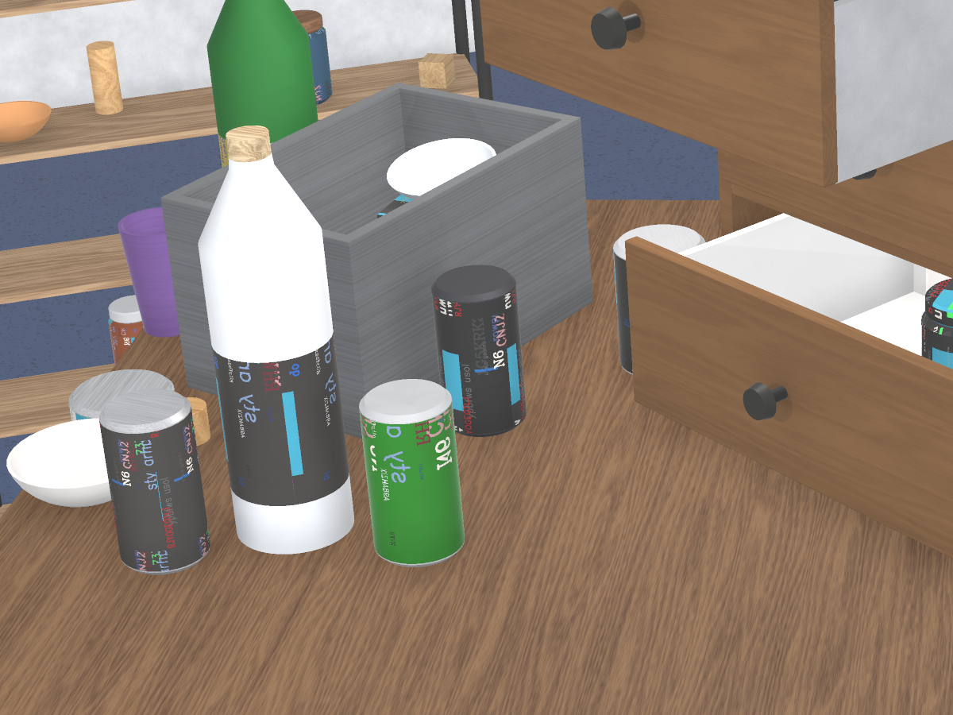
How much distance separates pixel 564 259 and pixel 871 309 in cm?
26.2

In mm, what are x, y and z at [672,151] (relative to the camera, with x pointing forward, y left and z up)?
(4549, -336, 354)

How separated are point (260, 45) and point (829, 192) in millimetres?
539

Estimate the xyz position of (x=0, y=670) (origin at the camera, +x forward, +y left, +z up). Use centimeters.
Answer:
(181.7, 32.7, -21.4)

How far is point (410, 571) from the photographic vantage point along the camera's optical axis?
6.217ft

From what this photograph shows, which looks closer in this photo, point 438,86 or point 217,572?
point 217,572

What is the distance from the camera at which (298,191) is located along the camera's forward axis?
224.6 centimetres

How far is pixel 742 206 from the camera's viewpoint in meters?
2.093

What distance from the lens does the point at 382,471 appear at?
1.869 meters

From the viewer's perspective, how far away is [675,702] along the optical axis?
1.714m

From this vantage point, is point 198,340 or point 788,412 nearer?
point 788,412

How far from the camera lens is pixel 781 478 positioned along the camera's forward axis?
1.977 meters

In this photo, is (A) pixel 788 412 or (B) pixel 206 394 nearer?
(A) pixel 788 412

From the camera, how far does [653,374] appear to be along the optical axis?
2.044 metres

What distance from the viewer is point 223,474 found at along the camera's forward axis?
2055 mm

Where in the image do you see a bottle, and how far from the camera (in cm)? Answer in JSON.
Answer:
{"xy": [274, 357], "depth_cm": 186.5}

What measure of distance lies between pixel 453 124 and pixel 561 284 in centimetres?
17.5

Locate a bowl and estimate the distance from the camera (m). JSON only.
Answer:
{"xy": [435, 164], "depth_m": 2.260}

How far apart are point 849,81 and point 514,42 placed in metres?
0.314
